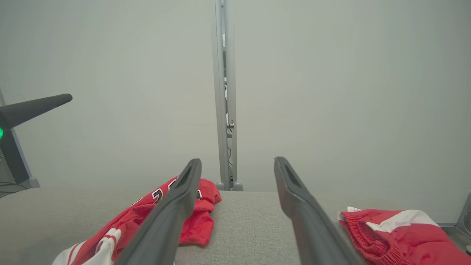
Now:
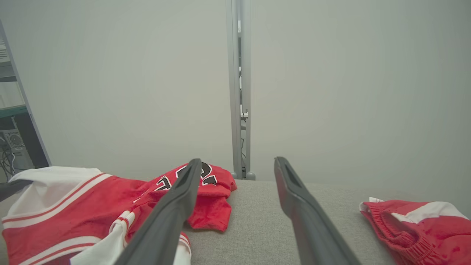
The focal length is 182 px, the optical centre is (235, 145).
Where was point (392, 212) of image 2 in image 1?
[367, 222]
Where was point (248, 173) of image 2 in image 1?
[235, 183]
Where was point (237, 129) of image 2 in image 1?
[223, 138]
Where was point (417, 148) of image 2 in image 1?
[395, 155]
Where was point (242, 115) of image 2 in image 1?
[228, 124]
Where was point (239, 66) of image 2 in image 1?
[224, 76]
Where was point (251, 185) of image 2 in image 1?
[236, 196]
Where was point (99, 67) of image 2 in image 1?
[82, 76]
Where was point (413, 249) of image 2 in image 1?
[384, 258]
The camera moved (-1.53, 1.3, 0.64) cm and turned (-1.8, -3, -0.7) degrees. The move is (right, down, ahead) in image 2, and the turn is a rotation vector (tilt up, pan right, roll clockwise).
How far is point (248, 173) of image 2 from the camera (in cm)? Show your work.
Same point in image 1: (235, 183)
Lens distortion: small
With the camera's turn undone = (235, 183) rotated by (1.8, 3, 0.7) degrees = (244, 177)
Parallax in x = 244 - 248 = -4 px, too small to triangulate
Estimated depth ~ 74.9 cm
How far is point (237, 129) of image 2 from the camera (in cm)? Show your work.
Same point in image 1: (223, 138)
Lens distortion: small
With the camera's turn undone = (223, 138) rotated by (1.8, 3, 0.7) degrees = (233, 132)
Parallax in x = 233 - 237 = -4 px, too small to triangulate
Estimated depth ~ 69.6 cm
